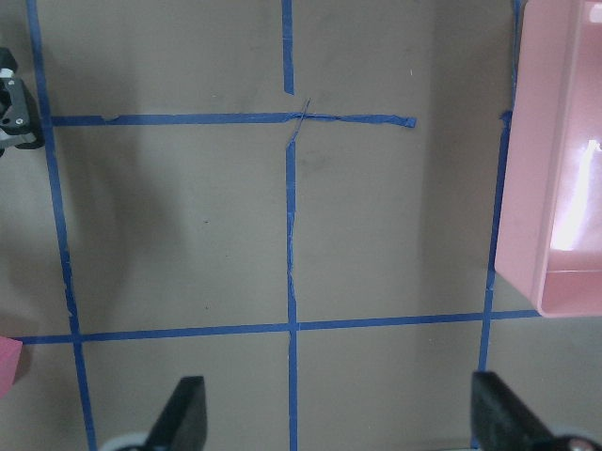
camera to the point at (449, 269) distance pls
50.8 centimeters.
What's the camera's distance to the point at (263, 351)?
51.1 centimeters.
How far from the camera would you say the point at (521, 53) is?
45.2 centimeters.
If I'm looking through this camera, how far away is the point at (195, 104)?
44.1 centimeters.
